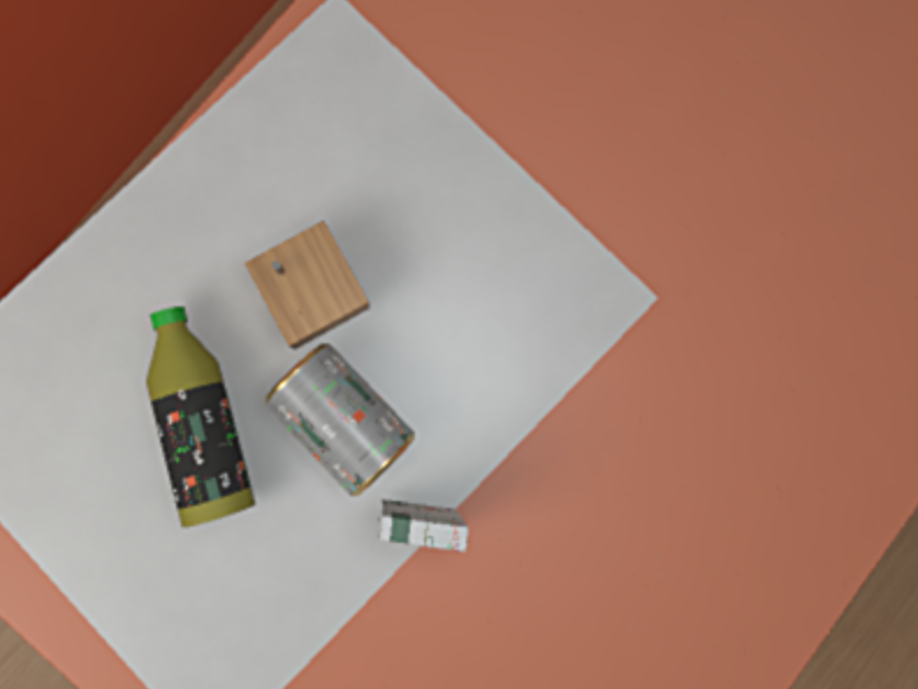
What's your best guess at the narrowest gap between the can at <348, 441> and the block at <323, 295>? 1.0 cm
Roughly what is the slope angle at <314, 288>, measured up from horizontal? 0°
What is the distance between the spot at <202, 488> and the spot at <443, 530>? 19.5 cm
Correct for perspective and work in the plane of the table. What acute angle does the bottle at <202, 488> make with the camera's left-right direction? 73°
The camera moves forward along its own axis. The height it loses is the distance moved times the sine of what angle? 84°
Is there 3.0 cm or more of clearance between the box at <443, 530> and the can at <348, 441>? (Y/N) N
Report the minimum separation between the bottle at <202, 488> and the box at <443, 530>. 10.3 cm
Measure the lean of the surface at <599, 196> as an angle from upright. 90°
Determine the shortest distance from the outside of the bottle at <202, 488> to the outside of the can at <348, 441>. 3.0 cm
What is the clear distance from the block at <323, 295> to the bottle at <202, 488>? 6.0 cm
